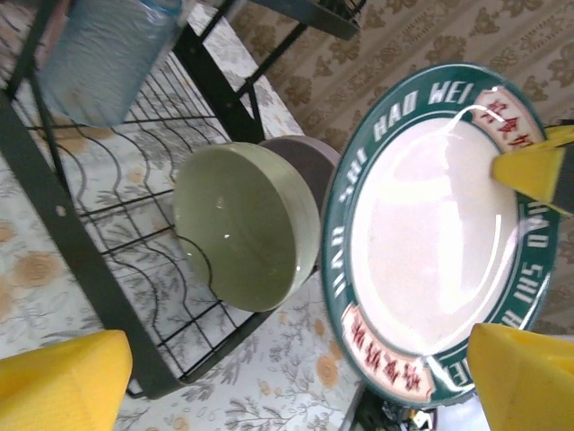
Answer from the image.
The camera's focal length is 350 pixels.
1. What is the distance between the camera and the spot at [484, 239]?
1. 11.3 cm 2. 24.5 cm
2
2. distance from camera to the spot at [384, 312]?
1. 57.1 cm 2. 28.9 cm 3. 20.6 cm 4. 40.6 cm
3
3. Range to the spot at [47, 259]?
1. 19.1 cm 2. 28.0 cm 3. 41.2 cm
2
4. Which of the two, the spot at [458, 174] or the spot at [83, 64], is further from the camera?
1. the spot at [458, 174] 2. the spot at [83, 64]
2
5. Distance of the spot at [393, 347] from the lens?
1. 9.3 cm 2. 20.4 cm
2
